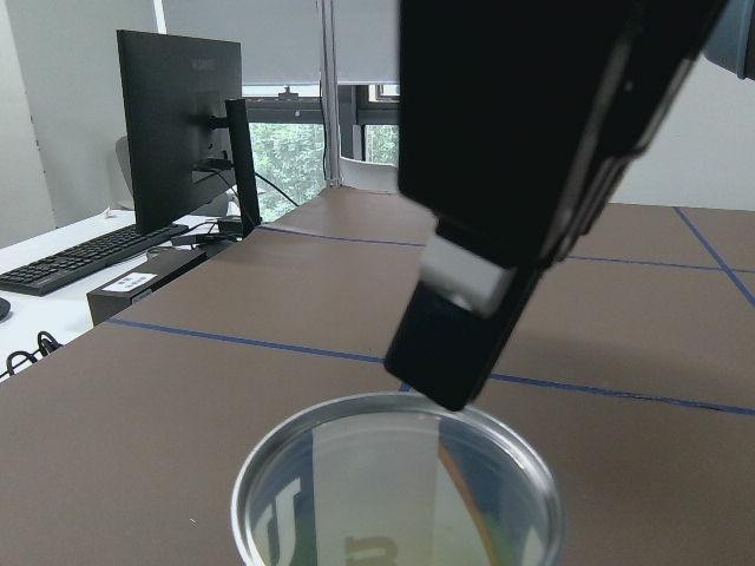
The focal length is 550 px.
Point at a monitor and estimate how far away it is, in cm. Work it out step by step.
Pixel: (186, 124)
Opposite edges: (179, 37), (196, 209)
Size in the image = √((196 - 179)² + (209 - 37)²) = 173 px
Actual size ≈ 31.0 cm
Depth = focal length × actual size / size in the image = 550 × 31.0 / 173 = 98.6 cm
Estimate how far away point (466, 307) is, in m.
0.125
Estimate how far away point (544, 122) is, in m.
0.085
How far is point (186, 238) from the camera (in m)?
1.176
